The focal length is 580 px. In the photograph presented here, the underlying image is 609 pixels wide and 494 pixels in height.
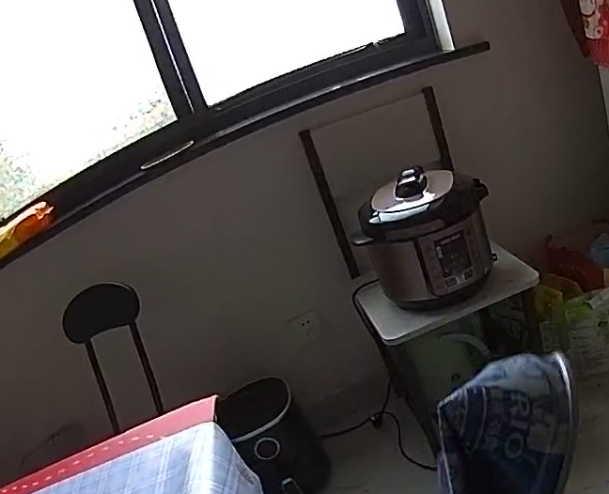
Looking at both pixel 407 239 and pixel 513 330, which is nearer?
pixel 407 239

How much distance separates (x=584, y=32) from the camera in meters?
1.34

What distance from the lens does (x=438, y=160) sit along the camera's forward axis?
5.093 feet

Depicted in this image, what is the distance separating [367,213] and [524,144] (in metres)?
0.60

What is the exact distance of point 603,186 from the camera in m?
1.62

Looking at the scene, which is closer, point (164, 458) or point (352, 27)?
point (164, 458)

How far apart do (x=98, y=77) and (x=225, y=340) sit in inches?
32.75

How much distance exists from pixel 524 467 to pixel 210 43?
1.58 m

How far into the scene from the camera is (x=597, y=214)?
1648mm

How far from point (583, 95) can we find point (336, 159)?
73.8 cm

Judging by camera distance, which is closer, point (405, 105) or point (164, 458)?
point (164, 458)

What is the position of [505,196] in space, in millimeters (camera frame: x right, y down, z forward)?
(568, -157, 1608)

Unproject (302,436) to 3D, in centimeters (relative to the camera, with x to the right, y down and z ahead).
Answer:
(-1.6, 49.4, 147.9)

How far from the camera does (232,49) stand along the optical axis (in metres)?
1.55

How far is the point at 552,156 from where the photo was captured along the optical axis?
1.58 metres

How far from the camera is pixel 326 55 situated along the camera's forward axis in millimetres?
1607

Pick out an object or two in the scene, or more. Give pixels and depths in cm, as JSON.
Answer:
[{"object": "crumpled blue snack wrapper", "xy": [510, 454], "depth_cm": 10.3}, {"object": "black stool", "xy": [101, 312], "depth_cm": 133.5}, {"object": "pressure cooker", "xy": [430, 242], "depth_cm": 118.9}]

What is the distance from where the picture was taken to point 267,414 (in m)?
1.52
